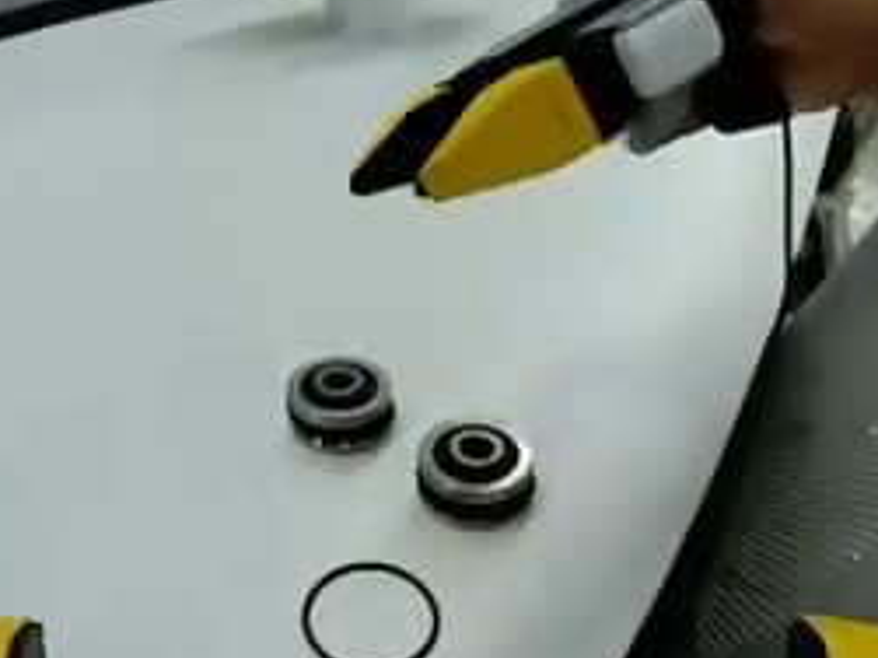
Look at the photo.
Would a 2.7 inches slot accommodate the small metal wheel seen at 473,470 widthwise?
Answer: yes
